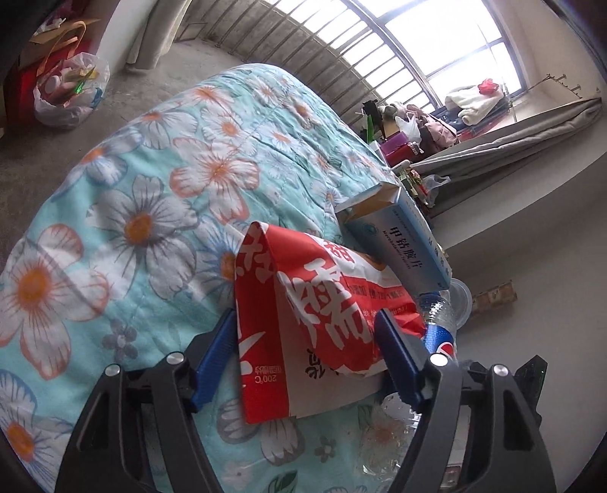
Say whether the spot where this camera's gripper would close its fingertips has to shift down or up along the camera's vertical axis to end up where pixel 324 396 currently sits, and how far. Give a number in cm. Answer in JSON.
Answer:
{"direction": "down", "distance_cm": 5.1}

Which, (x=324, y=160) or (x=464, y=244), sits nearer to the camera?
(x=324, y=160)

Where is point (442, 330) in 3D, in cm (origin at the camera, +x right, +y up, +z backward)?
(13.6, -7.5, -19.2)

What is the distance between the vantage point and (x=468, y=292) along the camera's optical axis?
0.968ft

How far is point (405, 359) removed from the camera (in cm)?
7.8

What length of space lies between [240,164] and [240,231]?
0.060 meters

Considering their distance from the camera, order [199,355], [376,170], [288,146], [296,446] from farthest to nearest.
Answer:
[376,170] → [288,146] → [296,446] → [199,355]

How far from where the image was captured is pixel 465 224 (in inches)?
49.95

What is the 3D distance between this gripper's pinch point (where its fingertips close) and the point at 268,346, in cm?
2.9

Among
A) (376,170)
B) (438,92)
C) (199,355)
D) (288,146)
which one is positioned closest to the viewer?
(199,355)

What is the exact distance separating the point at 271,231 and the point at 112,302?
0.269 feet

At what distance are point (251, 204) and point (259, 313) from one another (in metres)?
0.079

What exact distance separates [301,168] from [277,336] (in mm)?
169

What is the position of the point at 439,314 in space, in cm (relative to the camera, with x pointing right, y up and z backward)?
(14.5, -6.4, -21.4)

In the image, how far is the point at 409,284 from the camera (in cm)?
25.9

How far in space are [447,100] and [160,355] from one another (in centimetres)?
253.0

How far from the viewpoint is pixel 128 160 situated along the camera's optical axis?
3.90 inches

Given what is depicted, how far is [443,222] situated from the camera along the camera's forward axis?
4.606 feet

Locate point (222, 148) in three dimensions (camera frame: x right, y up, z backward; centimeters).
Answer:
(-6.3, 8.2, -15.9)

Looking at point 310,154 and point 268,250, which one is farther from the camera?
point 310,154

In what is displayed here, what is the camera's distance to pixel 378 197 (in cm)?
20.7

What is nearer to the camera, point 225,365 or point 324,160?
point 225,365

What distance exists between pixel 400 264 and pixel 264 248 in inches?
7.26

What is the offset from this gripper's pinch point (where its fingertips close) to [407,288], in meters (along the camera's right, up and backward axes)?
(0.127, -0.006, -0.135)

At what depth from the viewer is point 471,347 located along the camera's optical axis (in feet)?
4.506

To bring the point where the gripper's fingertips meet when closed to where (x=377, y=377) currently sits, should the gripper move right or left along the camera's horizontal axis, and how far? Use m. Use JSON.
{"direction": "right", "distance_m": 0.059}

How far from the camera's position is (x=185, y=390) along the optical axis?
0.202ft
